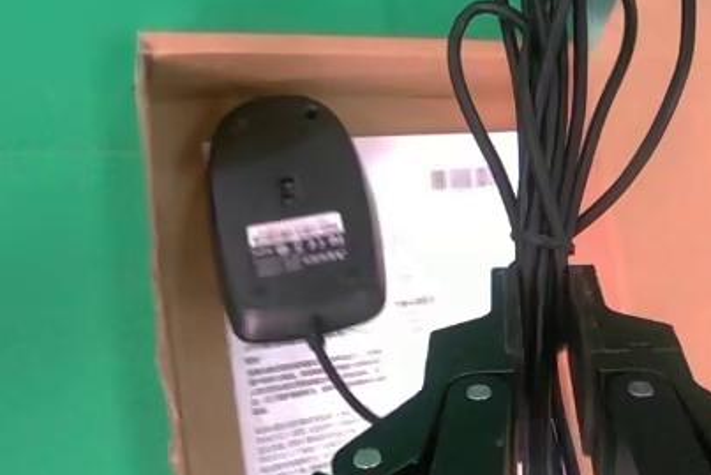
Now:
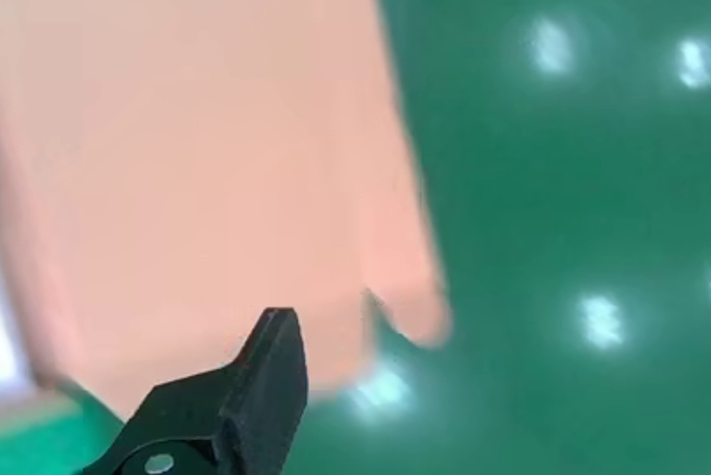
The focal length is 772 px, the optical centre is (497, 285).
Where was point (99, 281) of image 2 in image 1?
hidden
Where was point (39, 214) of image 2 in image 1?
hidden
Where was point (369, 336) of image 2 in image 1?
out of view
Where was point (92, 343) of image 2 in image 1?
out of view
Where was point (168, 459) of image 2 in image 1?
on the gripper
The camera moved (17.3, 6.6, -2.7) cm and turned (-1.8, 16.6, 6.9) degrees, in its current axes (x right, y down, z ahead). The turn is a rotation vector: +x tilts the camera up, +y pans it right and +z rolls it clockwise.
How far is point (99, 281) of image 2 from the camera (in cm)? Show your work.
In image 1: hidden, so can't triangulate
Estimated depth: about 37.3 cm
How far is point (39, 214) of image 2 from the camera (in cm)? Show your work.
In image 1: hidden, so can't triangulate
Estimated depth: about 35.8 cm
